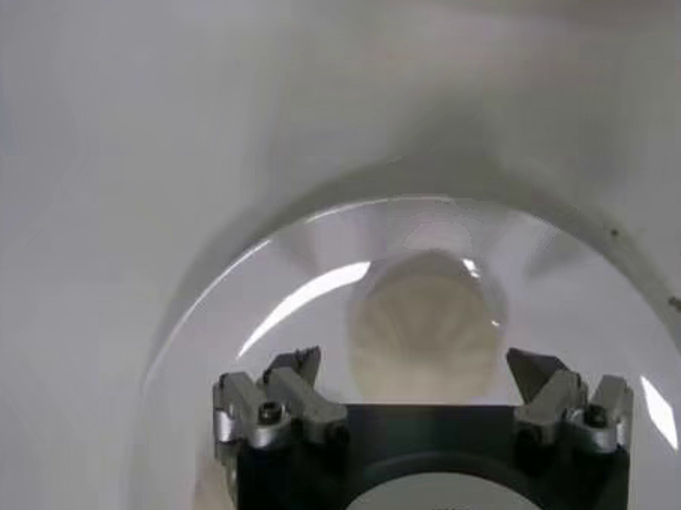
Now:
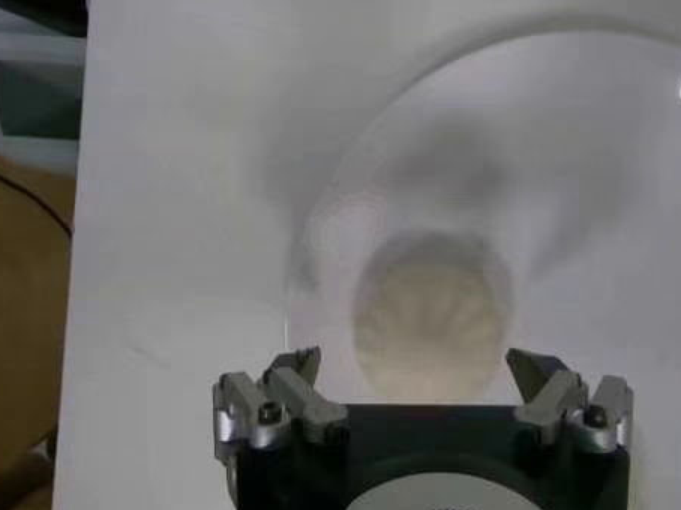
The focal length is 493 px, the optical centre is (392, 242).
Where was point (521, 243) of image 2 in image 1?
[369, 386]
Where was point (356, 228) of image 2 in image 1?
[198, 382]
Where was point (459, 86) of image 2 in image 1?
[294, 241]
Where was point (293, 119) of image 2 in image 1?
[139, 264]
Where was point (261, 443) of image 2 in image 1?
on the gripper
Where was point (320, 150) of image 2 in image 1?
[168, 295]
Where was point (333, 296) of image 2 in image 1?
[179, 449]
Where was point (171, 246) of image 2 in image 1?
[19, 395]
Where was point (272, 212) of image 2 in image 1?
[121, 358]
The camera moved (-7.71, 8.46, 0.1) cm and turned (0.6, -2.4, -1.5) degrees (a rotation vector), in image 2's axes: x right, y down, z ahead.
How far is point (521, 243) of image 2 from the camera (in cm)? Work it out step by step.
Match in image 1: (369, 386)
Lens distortion: small
Without the rotation = (369, 386) rotated by (-0.6, 2.4, 1.5) degrees = (386, 391)
Disparity in y = 391 − 243 = 148 px
Pixels from centre = 391 − 242 = 149 px
Depth = (focal length × move down − pixels from centre × move ahead) / disparity = (493 × 8.46 − 149 × 0.1) / 148 = (4170.78 − 14.9) / 148 = 4155.88 / 148 = 28.1 cm
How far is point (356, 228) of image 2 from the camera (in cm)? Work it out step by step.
Match in image 1: (198, 382)
Lens distortion: small
Without the rotation = (198, 382) rotated by (-0.6, 2.4, 1.5) degrees = (217, 381)
Disparity in y = 381 − 228 = 153 px
Pixels from centre = 381 − 242 = 139 px
Depth = (focal length × move down − pixels from centre × move ahead) / disparity = (493 × 8.46 − 139 × 0.1) / 153 = (4170.78 − 13.9) / 153 = 4156.88 / 153 = 27.2 cm
